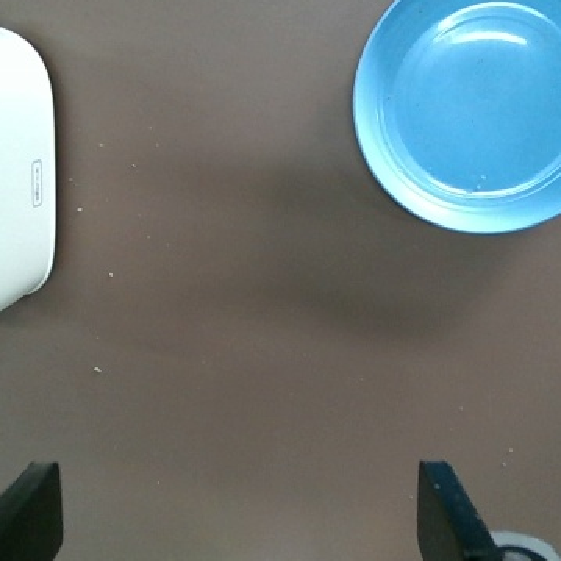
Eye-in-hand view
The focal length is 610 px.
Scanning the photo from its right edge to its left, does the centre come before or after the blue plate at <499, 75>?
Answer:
after
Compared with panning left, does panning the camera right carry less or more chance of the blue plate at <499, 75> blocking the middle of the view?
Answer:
more
